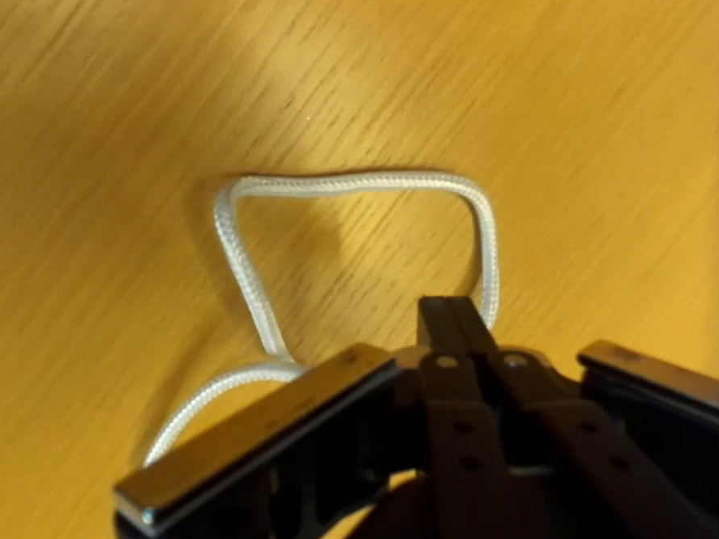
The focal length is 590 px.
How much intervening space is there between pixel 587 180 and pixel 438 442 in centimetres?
17.0

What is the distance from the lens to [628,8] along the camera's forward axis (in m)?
0.22

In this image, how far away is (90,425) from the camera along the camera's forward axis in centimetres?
19.2

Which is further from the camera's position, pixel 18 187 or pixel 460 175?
pixel 460 175

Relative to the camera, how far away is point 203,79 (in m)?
0.17

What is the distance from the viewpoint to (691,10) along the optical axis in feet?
0.74

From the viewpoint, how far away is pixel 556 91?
21.6cm

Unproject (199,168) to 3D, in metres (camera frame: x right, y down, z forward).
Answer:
(-0.049, -0.031, 0.181)

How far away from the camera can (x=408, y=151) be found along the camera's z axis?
203mm

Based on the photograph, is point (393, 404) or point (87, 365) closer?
point (393, 404)

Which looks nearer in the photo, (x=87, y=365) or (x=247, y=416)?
(x=247, y=416)

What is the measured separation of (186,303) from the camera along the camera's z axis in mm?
191

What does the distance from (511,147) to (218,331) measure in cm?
12.2

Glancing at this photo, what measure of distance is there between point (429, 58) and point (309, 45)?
41 mm

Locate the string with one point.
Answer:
(357,184)

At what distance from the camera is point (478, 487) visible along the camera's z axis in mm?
81

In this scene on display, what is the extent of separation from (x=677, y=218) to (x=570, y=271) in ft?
0.18

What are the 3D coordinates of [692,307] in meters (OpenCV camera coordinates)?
(0.150, 0.017, 0.270)
